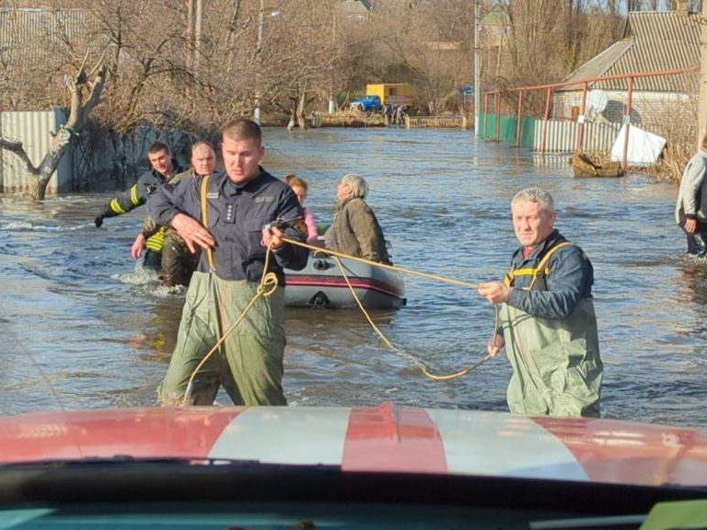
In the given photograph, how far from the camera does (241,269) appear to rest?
21.6 ft

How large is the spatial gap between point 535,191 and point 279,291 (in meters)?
1.41

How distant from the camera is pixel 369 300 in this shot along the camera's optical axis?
13619 mm

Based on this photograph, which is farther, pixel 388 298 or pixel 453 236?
pixel 453 236

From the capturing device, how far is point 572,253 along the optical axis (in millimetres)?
6101

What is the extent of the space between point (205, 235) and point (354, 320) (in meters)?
6.85

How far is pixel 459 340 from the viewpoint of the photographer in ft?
40.0

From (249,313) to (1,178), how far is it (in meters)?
23.2

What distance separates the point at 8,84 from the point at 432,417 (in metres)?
12.9

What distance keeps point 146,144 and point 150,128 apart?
3.77 feet

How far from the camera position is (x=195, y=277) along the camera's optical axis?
6.75 meters

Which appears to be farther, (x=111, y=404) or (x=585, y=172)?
(x=585, y=172)

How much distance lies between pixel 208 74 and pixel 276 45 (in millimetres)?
12435

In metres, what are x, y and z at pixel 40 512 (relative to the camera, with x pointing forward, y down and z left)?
(2.63, 0.50, 0.63)

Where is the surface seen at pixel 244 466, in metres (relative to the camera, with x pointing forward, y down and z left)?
(2.57, 0.39, 0.21)

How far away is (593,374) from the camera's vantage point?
6.03 m

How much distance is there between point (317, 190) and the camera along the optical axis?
105ft

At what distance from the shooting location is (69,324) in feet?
40.9

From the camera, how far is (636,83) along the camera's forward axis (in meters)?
60.7

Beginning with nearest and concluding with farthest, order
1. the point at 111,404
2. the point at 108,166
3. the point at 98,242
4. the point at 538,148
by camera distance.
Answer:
1. the point at 111,404
2. the point at 98,242
3. the point at 108,166
4. the point at 538,148

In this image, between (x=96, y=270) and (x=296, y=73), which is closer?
(x=96, y=270)

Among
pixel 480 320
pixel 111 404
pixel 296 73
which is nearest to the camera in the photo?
pixel 111 404

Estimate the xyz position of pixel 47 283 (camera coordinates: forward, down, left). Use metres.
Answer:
(15.36, 0.22, 3.58)
